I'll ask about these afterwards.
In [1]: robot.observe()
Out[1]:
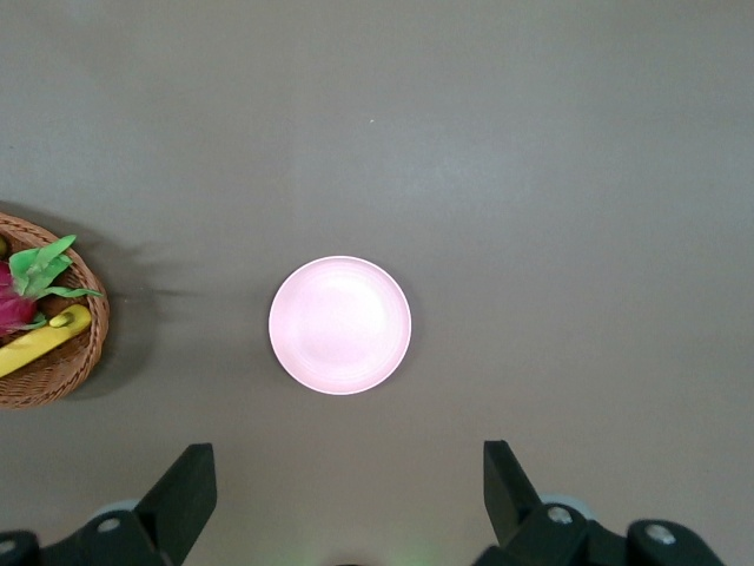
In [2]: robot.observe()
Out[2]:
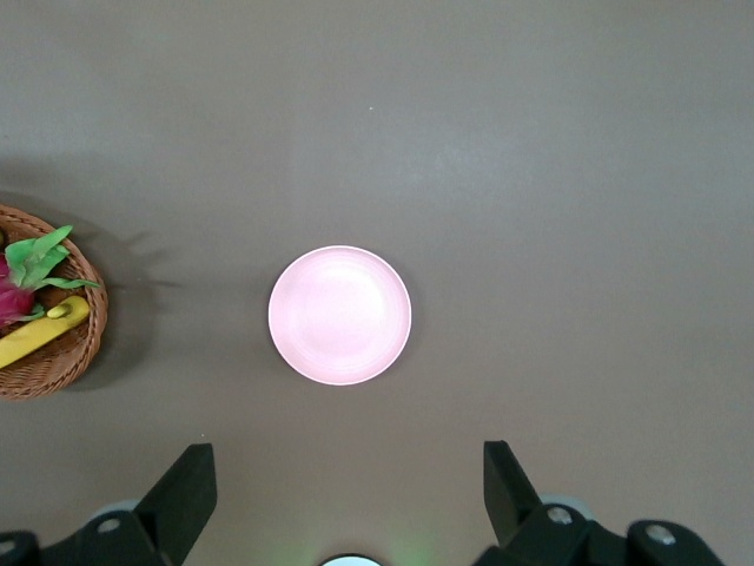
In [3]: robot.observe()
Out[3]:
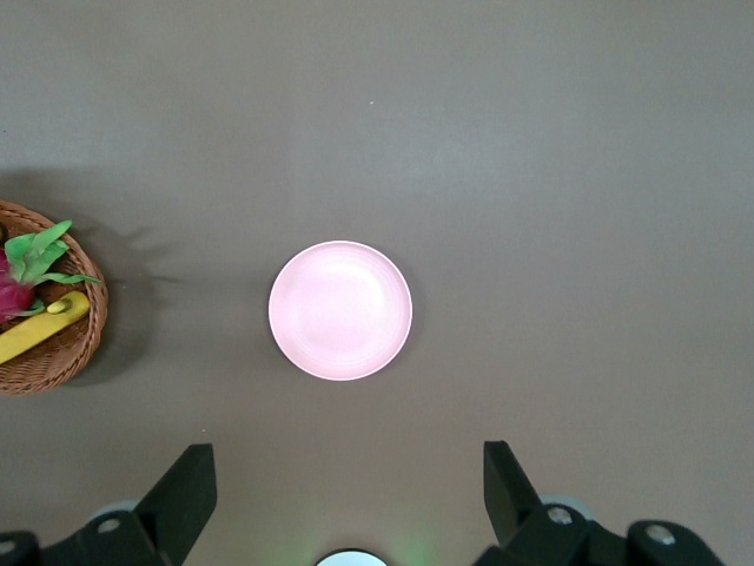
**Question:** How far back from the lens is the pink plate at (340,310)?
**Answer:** 64.7 centimeters.

